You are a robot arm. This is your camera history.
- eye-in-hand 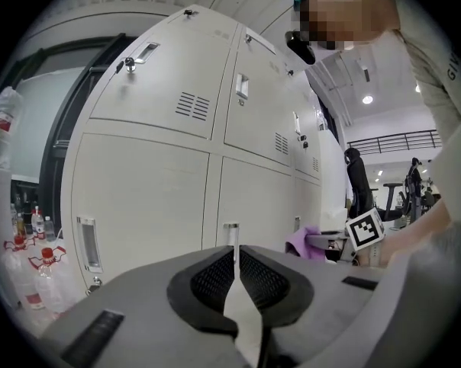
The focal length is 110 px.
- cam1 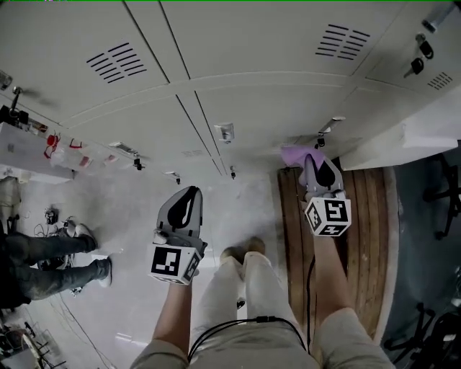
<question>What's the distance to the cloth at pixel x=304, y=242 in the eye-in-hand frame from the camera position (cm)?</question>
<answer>Around 25.8 centimetres.</answer>
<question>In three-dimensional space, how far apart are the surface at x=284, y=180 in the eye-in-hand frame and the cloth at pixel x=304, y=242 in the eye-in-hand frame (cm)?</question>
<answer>19.9 centimetres or so.</answer>
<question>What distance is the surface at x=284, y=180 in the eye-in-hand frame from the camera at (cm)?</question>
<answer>Estimated at 35.4 centimetres.</answer>
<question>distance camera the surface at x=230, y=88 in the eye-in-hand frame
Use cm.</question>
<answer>I'd say 27.2 centimetres.</answer>
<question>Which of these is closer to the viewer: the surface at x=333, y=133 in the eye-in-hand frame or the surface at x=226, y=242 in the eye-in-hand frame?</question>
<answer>The surface at x=226, y=242 in the eye-in-hand frame.</answer>
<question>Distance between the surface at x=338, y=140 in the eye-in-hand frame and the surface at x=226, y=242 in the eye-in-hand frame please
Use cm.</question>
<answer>Estimated: 633.7 centimetres.</answer>
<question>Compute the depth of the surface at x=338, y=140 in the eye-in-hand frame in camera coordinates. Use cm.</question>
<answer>Somewhere near 377.8 centimetres.</answer>
